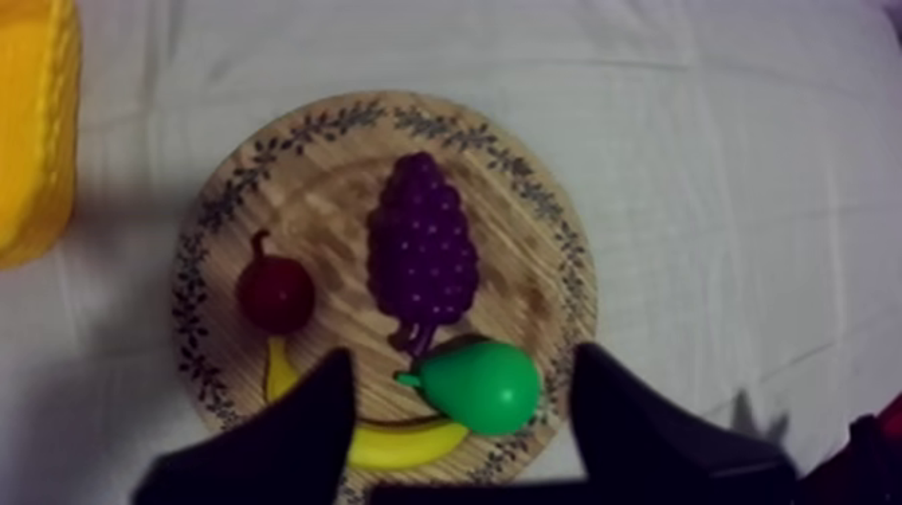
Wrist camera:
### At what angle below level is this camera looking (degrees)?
approx. 72°

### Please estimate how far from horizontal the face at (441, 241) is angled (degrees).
approx. 9°

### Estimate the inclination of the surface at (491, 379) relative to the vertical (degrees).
approx. 63°

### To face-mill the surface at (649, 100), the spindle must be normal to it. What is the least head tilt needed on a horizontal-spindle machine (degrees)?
approx. 90°

